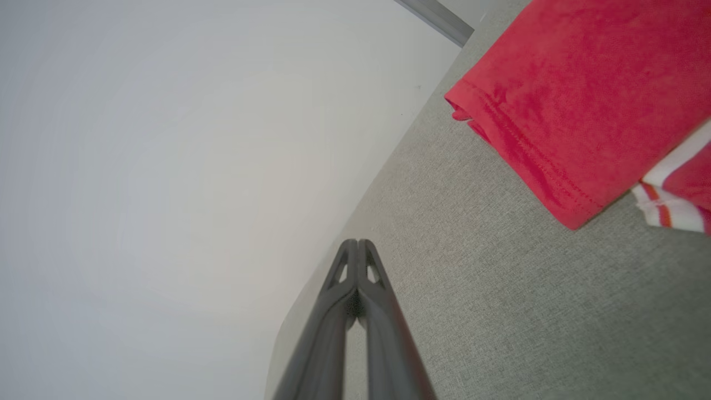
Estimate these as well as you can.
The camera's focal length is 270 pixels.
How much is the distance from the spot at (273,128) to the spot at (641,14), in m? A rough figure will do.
That's roughly 0.54 metres.

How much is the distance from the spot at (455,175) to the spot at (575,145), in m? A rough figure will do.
That's roughly 0.11 metres.

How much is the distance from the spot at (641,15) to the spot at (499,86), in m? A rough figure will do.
That's roughly 0.08 metres.

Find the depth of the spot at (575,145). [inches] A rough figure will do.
The spot at (575,145) sits about 6 inches away.

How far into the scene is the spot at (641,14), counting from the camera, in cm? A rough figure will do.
13 centimetres.

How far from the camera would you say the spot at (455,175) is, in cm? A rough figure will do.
It's 26 centimetres away.

